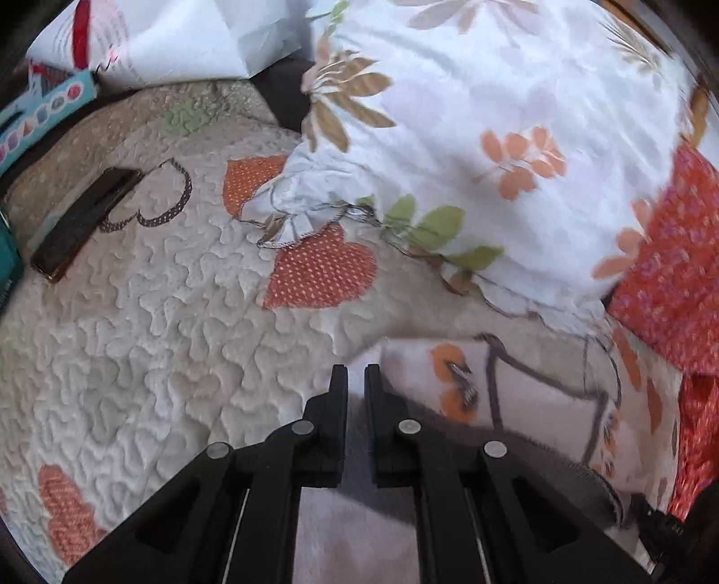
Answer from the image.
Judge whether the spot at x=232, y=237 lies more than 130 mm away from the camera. yes
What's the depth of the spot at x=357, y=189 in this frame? ~224 mm
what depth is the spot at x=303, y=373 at ~180 mm
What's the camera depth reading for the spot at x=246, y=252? ~211 mm
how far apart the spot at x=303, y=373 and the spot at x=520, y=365 ~189 mm
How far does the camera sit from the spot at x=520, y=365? ~214 mm
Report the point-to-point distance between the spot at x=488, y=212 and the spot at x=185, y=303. ~251 mm
